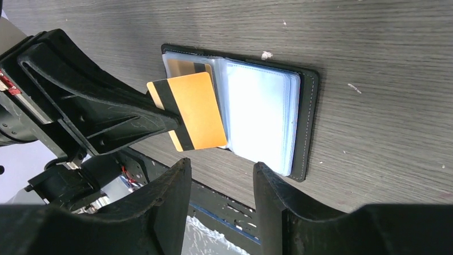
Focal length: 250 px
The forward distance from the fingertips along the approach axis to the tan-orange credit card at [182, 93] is 8.2 centimetres.
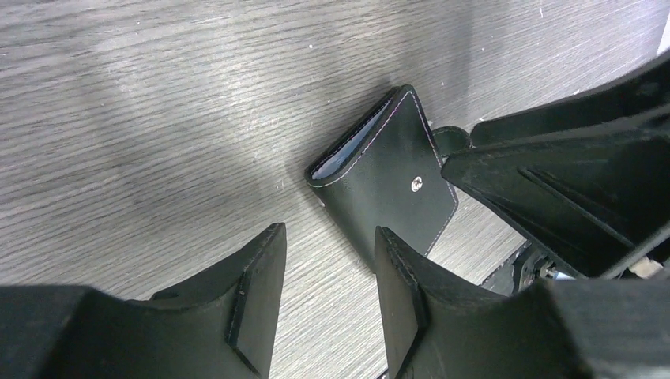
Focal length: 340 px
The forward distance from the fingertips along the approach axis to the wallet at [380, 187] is 3.1 centimetres.
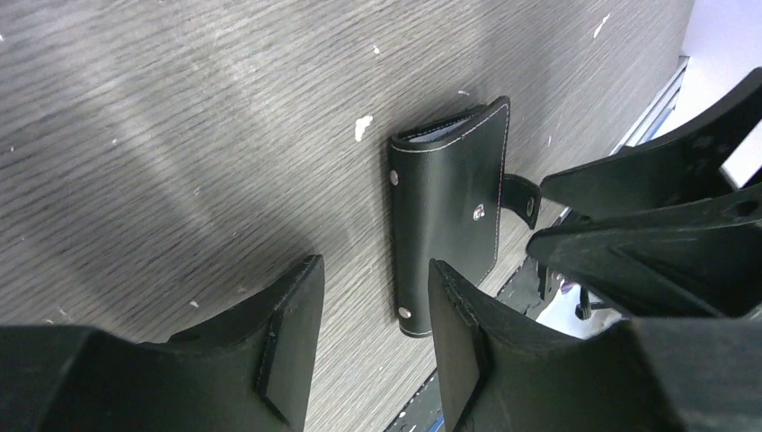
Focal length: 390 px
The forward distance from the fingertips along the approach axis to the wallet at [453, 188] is 3.6 centimetres.
